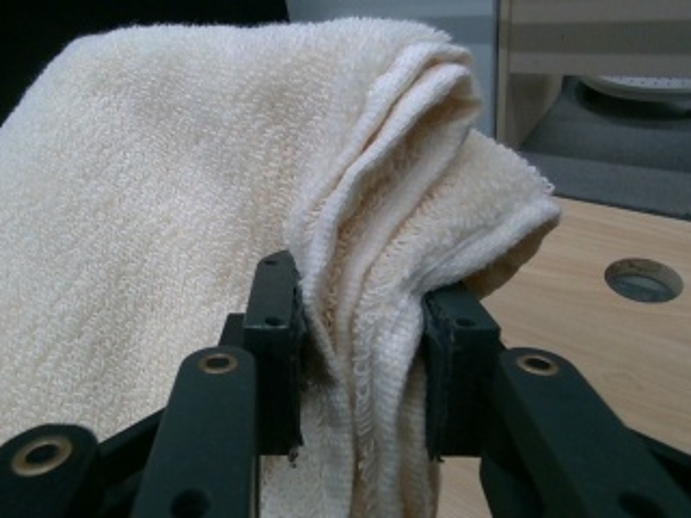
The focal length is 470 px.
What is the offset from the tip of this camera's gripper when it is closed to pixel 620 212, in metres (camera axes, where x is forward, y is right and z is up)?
(0.323, 0.244, 0.048)

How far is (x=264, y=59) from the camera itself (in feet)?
0.293

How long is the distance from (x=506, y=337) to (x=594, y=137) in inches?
59.00

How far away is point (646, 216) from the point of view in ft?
1.394

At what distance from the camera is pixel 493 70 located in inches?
53.60

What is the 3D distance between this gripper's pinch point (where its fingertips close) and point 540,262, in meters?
0.333

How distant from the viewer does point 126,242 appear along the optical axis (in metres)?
0.093

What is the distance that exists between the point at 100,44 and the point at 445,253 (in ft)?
0.344

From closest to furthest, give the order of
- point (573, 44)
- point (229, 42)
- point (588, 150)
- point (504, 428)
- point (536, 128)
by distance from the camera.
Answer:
point (504, 428), point (229, 42), point (573, 44), point (588, 150), point (536, 128)

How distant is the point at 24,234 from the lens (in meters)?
0.096

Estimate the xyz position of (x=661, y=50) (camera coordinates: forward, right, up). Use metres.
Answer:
(1.150, 0.734, 0.486)

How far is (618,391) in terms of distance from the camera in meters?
0.307

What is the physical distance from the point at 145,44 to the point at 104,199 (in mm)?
40

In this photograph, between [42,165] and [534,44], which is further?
[534,44]

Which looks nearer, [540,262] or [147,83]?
[147,83]

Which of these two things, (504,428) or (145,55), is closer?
(504,428)

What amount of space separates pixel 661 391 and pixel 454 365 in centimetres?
29.6

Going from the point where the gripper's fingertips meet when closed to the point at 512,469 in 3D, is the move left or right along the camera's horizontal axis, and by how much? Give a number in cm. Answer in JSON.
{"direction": "right", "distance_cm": 2.4}

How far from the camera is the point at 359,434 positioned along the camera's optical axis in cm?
8.3

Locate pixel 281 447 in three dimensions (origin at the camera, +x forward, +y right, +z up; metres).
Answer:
(0.077, -0.011, -0.031)

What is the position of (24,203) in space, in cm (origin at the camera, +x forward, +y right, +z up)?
(9.9, -7.2, 1.2)

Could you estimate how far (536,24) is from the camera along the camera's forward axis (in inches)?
49.48

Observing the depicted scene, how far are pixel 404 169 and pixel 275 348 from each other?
0.038m

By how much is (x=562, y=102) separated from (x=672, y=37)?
2.277 ft

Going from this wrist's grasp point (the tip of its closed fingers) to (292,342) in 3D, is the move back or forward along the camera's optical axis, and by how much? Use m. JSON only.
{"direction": "back", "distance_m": 0.039}

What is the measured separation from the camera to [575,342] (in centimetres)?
33.9

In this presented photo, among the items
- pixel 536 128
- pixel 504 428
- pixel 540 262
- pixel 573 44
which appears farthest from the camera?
pixel 536 128
